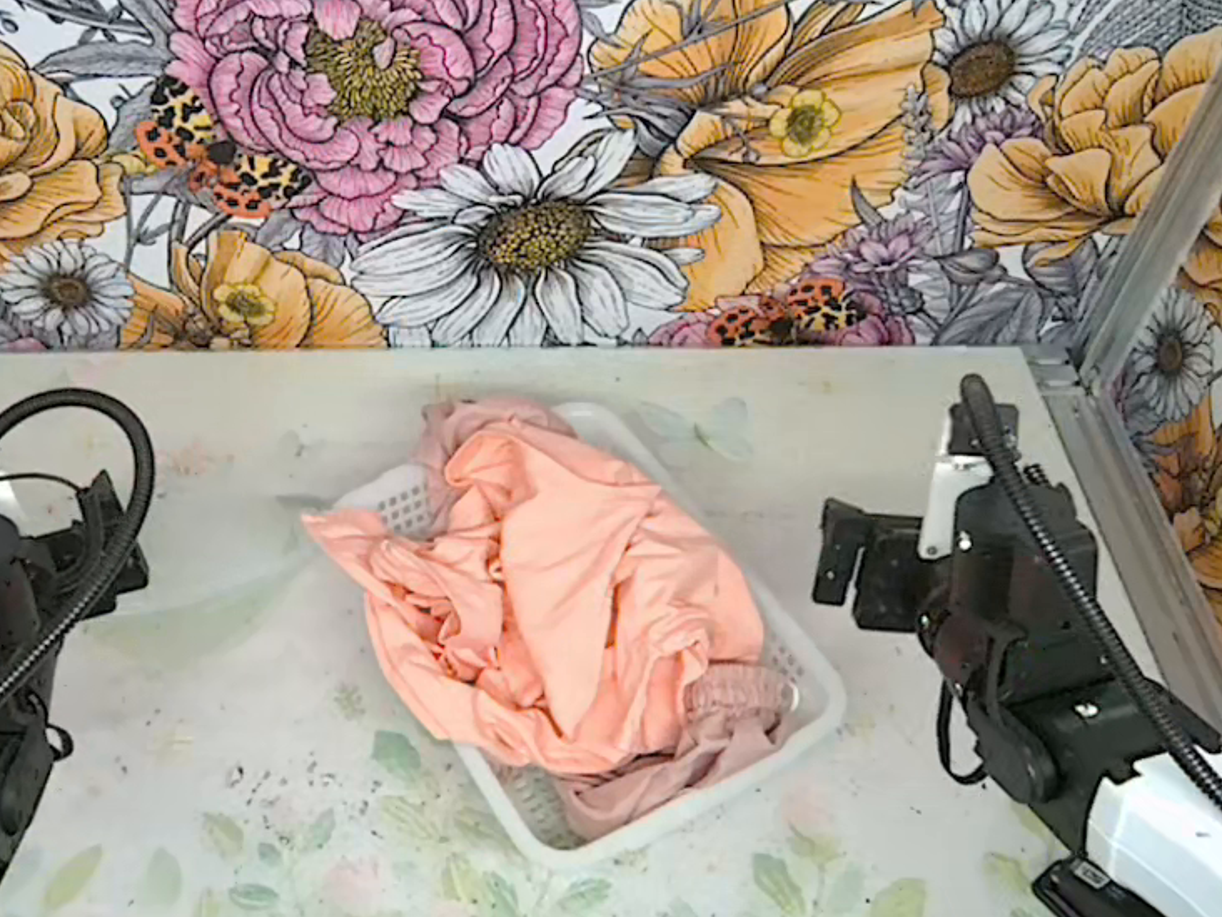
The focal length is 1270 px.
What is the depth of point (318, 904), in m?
0.897
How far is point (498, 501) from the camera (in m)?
0.978
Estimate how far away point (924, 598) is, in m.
0.726
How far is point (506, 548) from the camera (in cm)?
92.5
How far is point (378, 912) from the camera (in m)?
0.891
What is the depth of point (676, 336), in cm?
127.8
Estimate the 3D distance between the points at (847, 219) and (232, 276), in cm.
57.4
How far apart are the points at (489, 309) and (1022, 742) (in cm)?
74.0
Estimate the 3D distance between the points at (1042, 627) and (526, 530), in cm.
38.8
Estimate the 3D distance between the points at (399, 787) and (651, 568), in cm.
25.4
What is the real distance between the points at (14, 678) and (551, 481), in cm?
46.7
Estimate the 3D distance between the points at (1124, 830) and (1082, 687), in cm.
9.7
